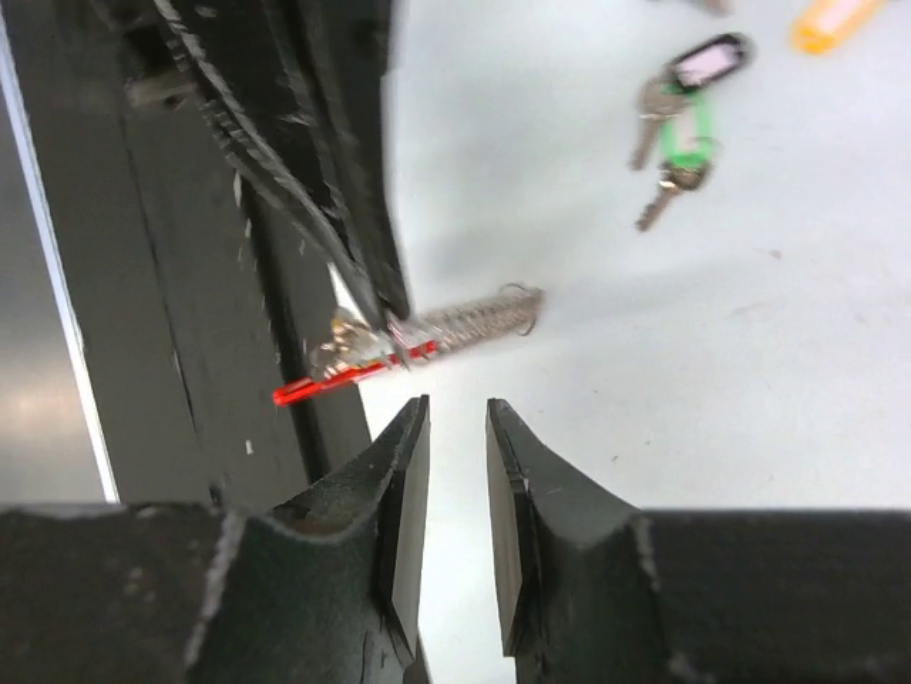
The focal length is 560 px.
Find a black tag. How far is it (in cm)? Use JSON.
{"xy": [726, 53], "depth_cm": 30.2}
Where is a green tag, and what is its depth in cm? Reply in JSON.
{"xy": [688, 131], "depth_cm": 30.7}
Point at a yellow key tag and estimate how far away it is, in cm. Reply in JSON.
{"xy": [827, 24], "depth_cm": 30.0}
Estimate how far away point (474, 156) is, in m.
0.318
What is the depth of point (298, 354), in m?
0.332
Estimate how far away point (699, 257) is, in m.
0.311
